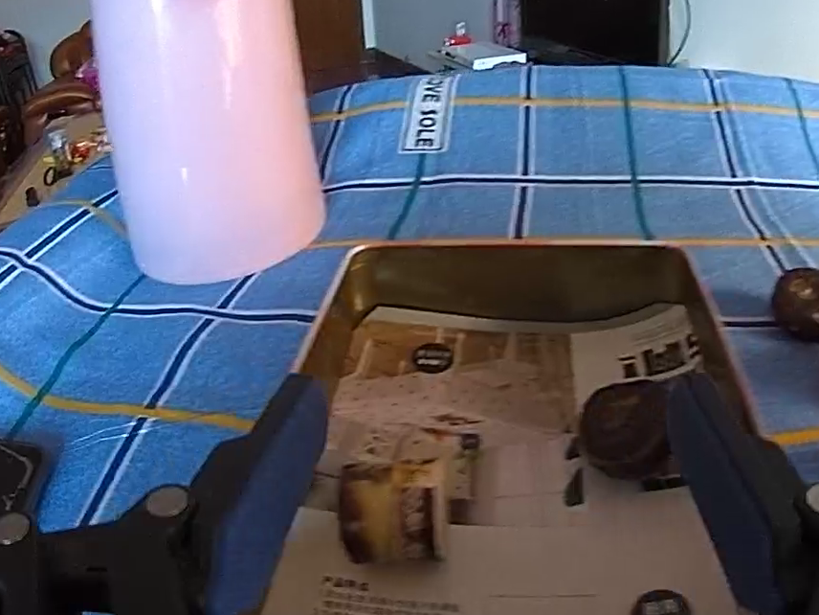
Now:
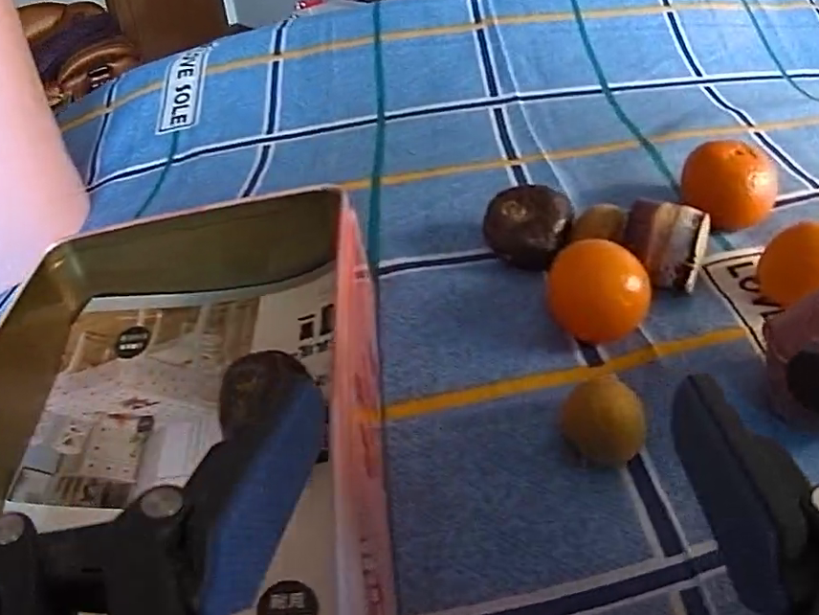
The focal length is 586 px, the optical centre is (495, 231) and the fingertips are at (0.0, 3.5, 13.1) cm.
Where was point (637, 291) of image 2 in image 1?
out of view
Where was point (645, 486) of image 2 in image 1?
out of view
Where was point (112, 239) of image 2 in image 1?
[431, 253]
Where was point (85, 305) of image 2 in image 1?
[371, 312]
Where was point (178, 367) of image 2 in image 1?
[496, 389]
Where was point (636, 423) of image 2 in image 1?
out of view
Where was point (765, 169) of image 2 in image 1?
out of view
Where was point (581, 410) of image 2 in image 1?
out of view
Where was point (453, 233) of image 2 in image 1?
[734, 300]
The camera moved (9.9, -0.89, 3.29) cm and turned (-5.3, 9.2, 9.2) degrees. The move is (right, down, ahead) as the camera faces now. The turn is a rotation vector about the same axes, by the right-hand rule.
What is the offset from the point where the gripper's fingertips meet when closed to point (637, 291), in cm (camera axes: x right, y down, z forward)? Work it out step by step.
Match in image 1: out of view, so can't triangulate
Depth ~ 19.9 cm
Right of the camera = (x - centre x) * depth / focal length = (637 - 495) * 19.9 / 586 = 4.8 cm
Down from the camera = (y - centre y) * depth / focal length = (291 - 231) * 19.9 / 586 = 2.0 cm
From the fingertips = (right, down, depth) - fingertips = (4.8, 2.0, 19.9) - (0.0, 3.5, 13.1) = (4.8, -1.5, 6.8) cm
If I closed now, would that point be between the fingertips? no
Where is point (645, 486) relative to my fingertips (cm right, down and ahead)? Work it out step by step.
Match in image 1: out of view, so can't triangulate
Depth ~ 15.6 cm
Right of the camera ~ 4.4 cm
Down from the camera ~ 7.5 cm
From the fingertips = (right, down, depth) - fingertips = (4.4, 7.5, 15.6) - (0.0, 3.5, 13.1) = (4.4, 4.0, 2.5) cm
If I closed now, would that point be between the fingertips? no
